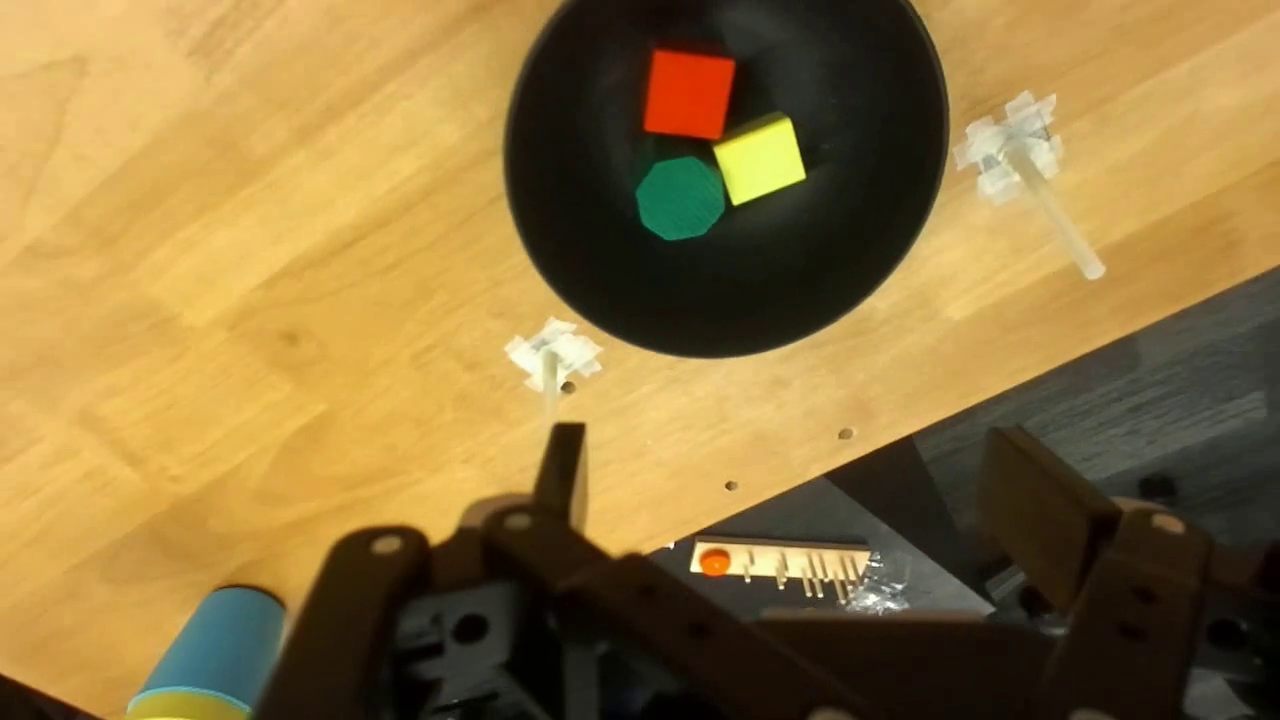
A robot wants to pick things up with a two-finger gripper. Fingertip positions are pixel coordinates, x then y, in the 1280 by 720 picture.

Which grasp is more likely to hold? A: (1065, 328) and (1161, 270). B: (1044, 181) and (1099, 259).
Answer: B

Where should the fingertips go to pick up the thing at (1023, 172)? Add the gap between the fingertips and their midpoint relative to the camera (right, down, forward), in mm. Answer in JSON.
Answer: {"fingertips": [[1024, 225], [1098, 223]], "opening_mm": 32, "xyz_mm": [176, -59, 310]}

